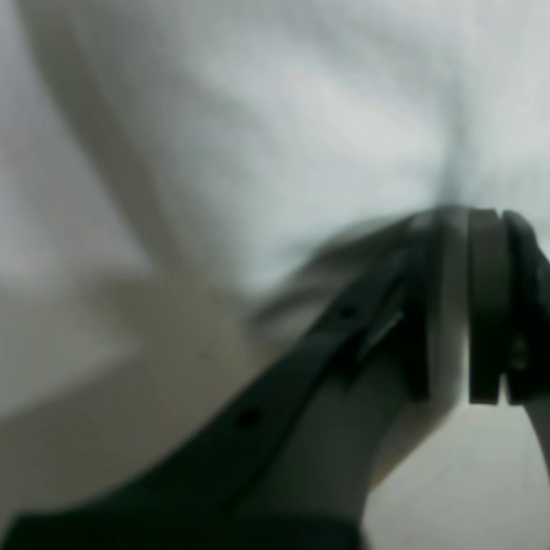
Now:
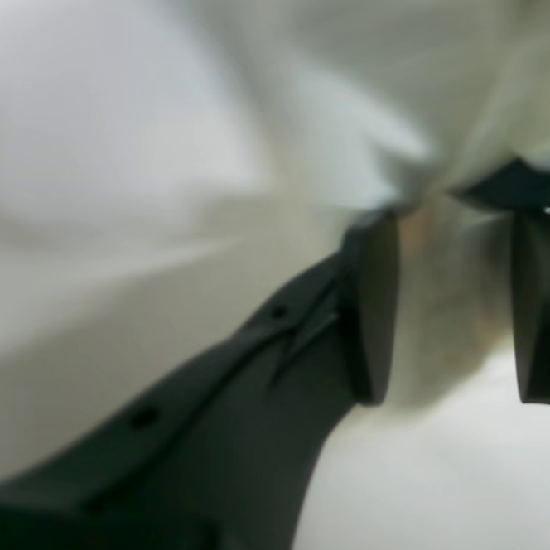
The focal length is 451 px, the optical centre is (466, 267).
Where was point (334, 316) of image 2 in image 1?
on the gripper
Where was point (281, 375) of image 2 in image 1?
on the gripper
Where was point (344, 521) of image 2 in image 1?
out of view
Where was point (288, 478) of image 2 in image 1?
on the gripper
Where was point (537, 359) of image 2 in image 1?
on the gripper
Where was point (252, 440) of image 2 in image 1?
on the gripper
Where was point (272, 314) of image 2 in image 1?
on the gripper
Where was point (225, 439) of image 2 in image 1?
on the gripper
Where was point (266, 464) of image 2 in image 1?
on the gripper
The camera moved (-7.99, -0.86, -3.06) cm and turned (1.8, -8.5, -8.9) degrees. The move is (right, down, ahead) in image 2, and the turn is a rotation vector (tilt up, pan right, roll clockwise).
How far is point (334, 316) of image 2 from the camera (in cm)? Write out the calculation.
In image 1: it moves with the camera, so can't triangulate
Estimated depth ≈ 8.8 cm
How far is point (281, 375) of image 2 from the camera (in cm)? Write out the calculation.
In image 1: it moves with the camera, so can't triangulate
Estimated depth ≈ 7.5 cm
